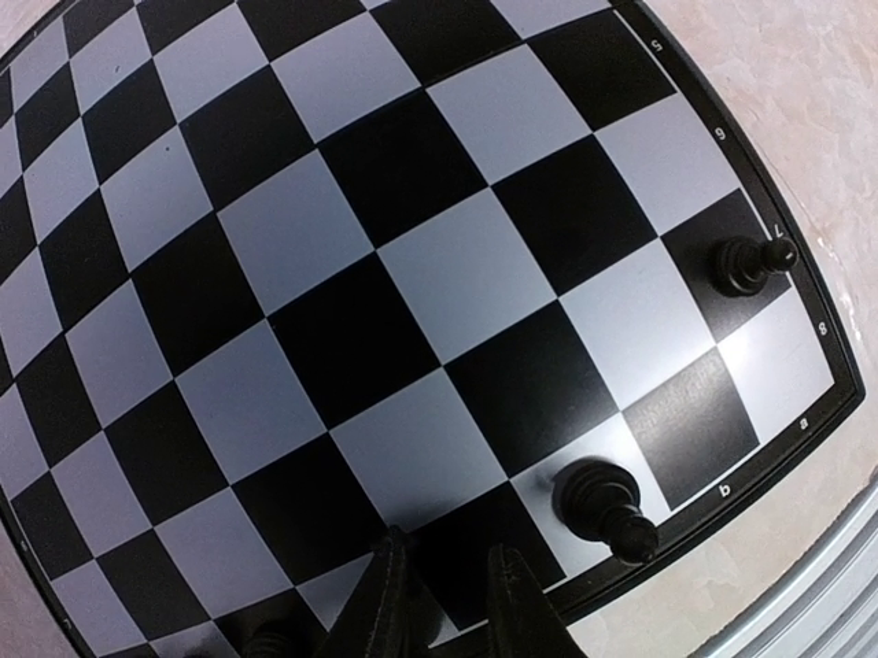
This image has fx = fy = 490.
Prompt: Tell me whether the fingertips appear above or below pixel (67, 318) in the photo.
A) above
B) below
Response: B

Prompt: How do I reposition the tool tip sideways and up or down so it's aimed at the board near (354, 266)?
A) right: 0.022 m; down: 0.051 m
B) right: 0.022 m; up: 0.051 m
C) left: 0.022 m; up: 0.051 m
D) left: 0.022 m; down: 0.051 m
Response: C

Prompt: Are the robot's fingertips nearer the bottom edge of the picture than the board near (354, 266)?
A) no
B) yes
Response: B

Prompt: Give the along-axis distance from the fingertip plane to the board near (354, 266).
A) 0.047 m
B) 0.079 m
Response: A

